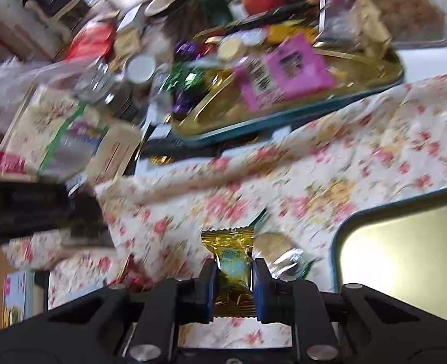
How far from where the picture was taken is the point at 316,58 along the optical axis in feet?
1.032

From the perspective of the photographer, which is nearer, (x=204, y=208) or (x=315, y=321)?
(x=315, y=321)

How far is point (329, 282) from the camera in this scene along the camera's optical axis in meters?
0.263

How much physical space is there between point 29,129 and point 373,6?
533 millimetres

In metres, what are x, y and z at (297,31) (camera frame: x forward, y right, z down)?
(0.340, 0.090, -0.189)

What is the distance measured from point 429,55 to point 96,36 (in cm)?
65.3

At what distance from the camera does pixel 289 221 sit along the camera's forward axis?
310mm

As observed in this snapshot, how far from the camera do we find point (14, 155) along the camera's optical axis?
39.3cm

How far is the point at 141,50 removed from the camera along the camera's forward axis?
1.750ft

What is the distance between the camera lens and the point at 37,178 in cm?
39.4

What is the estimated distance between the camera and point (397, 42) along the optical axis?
339mm

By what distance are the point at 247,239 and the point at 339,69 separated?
0.271m

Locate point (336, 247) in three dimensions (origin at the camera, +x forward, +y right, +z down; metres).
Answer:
(0.262, 0.105, 0.060)

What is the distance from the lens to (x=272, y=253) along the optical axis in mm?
283

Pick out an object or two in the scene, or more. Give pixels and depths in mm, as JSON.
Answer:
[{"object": "cloth", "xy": [390, 153], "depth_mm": 291}, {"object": "glossy gold foil sweet packet", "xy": [230, 257], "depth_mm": 134}, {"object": "shallow gold metal tin", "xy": [411, 250], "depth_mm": 238}, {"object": "crowded tray", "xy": [309, 116], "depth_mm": 331}]

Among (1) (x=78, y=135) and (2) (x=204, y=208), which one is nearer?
(2) (x=204, y=208)

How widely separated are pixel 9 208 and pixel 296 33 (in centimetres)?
35.6

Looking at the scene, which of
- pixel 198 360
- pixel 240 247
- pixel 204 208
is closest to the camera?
pixel 198 360
